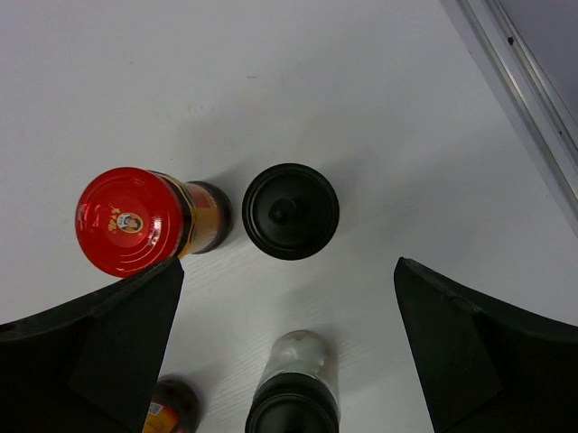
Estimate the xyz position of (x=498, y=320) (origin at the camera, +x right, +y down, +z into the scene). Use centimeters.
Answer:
(4.7, 2.3, 7.8)

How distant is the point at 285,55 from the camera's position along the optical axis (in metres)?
0.327

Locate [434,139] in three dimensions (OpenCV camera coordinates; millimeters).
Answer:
(132, -67, 314)

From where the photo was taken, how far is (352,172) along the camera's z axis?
0.322m

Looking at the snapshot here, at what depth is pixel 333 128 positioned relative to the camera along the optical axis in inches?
12.72

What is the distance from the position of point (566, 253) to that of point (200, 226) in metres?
0.309

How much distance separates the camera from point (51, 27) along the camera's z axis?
0.351 meters

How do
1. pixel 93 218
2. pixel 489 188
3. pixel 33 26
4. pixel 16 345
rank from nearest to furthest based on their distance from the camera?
pixel 16 345, pixel 93 218, pixel 489 188, pixel 33 26

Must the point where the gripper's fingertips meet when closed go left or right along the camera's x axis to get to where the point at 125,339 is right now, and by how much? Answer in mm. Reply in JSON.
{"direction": "left", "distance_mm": 46}

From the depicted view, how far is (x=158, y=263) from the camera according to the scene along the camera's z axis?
134mm

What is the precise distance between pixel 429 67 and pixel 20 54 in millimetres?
399

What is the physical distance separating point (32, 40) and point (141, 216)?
288 mm

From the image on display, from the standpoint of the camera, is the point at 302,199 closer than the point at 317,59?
Yes

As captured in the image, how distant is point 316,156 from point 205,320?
0.187 m

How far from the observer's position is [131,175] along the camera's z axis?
0.671 ft

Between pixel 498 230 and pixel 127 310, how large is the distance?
0.312 meters

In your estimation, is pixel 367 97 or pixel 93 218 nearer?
pixel 93 218

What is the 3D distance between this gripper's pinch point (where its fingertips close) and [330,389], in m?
0.140

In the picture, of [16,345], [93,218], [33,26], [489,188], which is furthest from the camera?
[33,26]

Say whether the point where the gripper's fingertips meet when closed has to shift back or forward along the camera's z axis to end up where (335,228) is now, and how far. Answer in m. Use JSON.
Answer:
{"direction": "forward", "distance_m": 0.069}

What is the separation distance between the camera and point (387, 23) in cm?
31.7

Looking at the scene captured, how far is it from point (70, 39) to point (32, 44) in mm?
41

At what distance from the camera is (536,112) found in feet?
1.041

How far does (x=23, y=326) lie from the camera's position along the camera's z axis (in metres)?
0.077

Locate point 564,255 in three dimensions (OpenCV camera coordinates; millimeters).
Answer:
(241, 35, 304)

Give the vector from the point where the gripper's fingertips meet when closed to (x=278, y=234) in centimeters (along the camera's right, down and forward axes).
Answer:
(-0.5, -0.9, 7.2)

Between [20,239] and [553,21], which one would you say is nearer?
[553,21]
